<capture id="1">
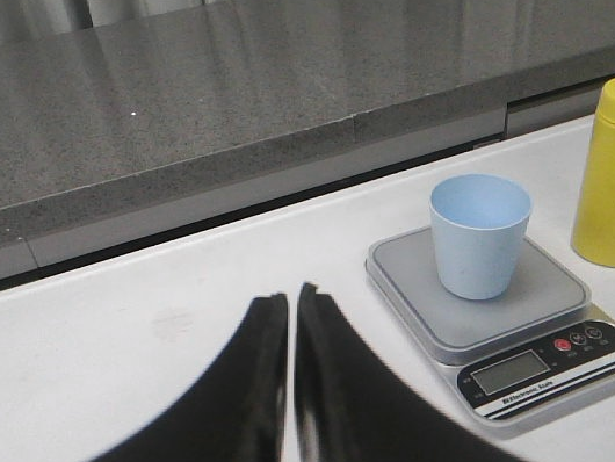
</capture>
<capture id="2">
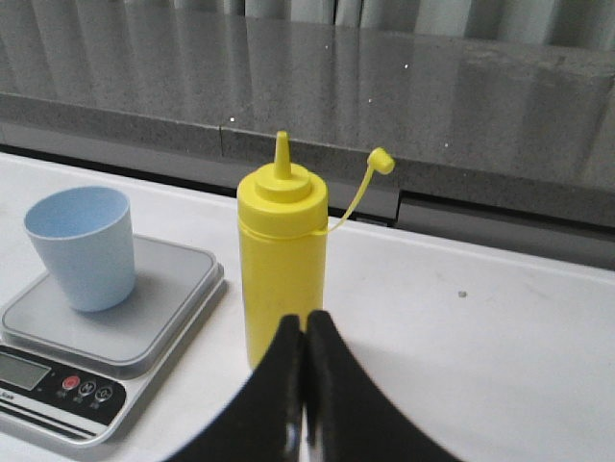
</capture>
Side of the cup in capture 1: right.
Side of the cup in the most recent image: left.
